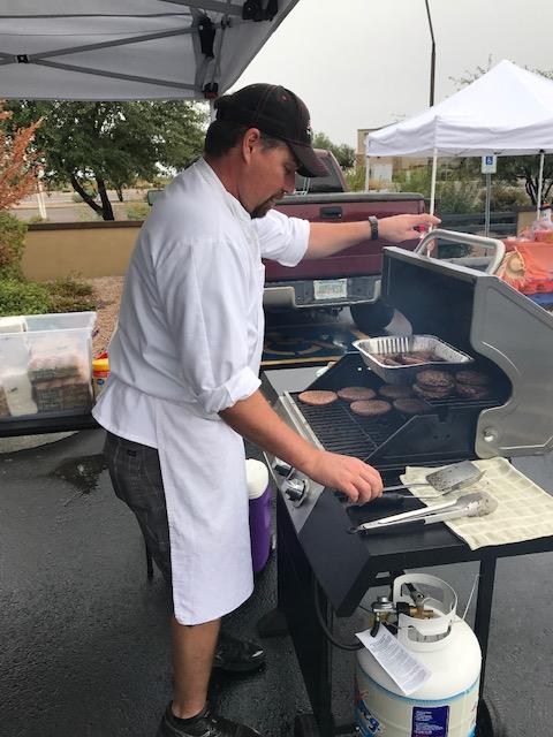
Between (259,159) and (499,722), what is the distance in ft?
6.89

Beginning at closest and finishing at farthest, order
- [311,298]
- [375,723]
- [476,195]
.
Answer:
[375,723], [311,298], [476,195]

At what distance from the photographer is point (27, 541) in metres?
3.32

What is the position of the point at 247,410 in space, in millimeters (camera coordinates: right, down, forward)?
(-72, 103, 1478)

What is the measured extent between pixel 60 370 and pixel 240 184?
1.58m

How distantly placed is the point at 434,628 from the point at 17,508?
288cm

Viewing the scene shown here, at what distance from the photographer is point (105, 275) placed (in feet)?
38.4

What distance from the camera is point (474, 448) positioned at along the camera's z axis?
178cm

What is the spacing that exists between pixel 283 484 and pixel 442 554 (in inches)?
21.3

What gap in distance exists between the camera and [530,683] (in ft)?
7.70

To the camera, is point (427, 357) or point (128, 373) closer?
point (128, 373)

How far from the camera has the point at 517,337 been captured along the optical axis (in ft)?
5.35

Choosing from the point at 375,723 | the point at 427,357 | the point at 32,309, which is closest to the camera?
the point at 375,723

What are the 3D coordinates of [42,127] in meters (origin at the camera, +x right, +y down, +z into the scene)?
(-5.09, -5.24, 13.07)

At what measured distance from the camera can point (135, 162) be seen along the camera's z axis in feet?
48.5

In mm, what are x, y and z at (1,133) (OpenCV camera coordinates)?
(-3400, -2915, 7453)

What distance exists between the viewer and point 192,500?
1.68 metres

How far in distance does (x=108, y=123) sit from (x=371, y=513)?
14.7 m

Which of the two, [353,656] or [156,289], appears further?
[353,656]

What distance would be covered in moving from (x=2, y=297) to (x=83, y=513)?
4.41m

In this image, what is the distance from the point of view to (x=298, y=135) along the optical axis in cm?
149

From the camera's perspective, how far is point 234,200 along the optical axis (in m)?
1.56

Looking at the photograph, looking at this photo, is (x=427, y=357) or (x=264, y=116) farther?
(x=427, y=357)
